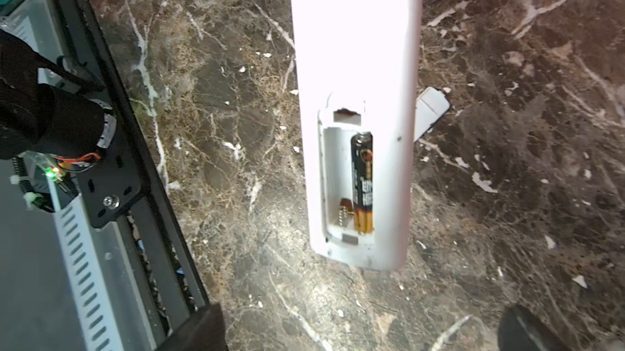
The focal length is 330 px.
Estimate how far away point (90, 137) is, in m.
0.337
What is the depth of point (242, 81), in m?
0.341
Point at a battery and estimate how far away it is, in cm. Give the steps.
Position in the image: (360, 142)
Endpoints: (361, 133), (362, 233)
Span in the image = sqrt((362 - 361)^2 + (233 - 133)^2) = 100 px
Real span ≈ 4.3 cm
Distance = focal length * real span / span in the image = 330 * 4.3 / 100 = 14.2 cm
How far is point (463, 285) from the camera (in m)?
0.241
